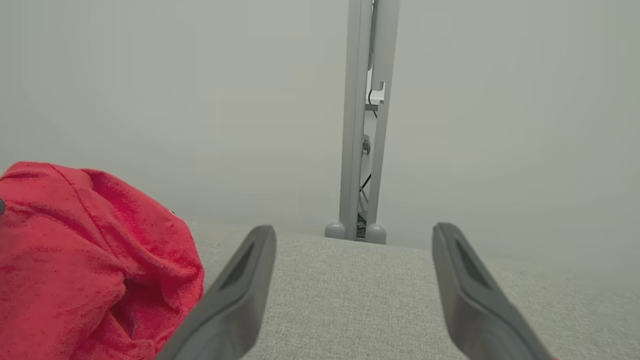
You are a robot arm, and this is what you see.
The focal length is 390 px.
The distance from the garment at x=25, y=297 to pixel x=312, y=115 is 523mm.
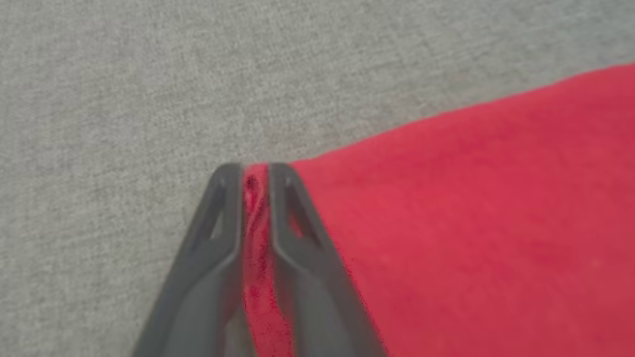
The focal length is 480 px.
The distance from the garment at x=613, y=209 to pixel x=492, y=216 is 21mm.
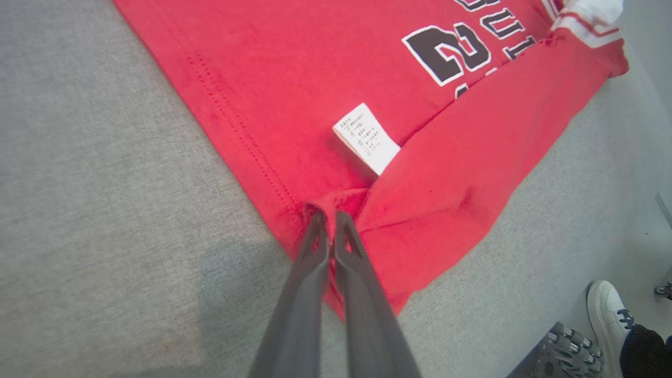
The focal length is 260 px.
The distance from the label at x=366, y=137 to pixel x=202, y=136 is 77mm.
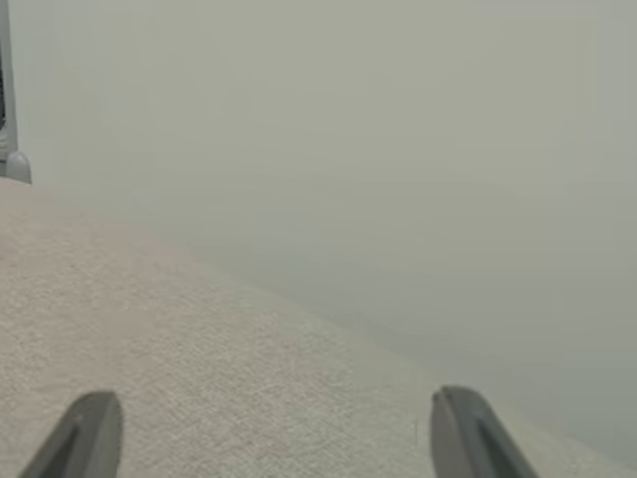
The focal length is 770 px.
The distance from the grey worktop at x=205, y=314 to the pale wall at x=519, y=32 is 322mm.
